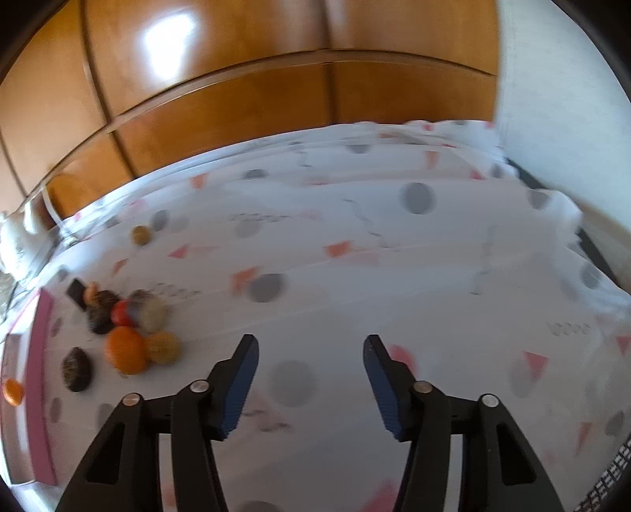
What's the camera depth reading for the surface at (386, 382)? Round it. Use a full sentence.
The surface at (386, 382) is at a depth of 8 cm.

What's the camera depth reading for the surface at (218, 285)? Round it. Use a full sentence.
The surface at (218, 285) is at a depth of 19 cm.

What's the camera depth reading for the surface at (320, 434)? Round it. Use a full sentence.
The surface at (320, 434) is at a depth of 11 cm.

